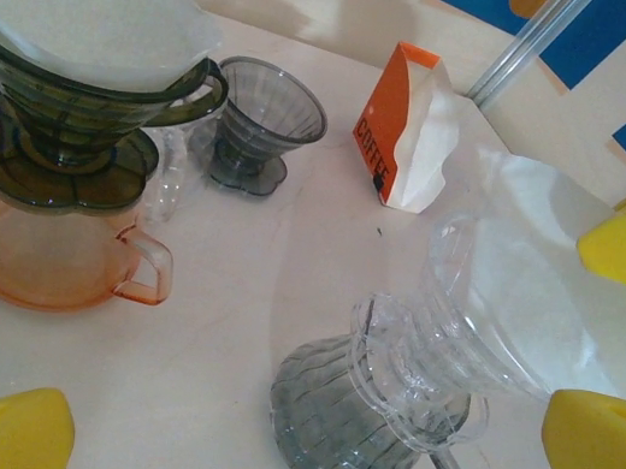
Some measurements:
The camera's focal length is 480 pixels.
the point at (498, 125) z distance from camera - 37 in.
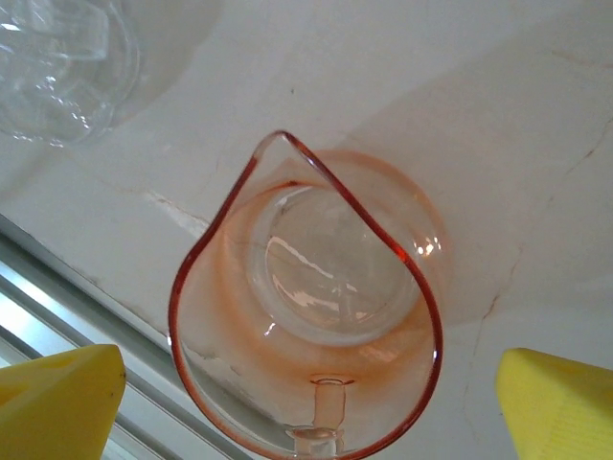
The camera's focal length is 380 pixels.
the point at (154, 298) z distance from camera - 8 in.
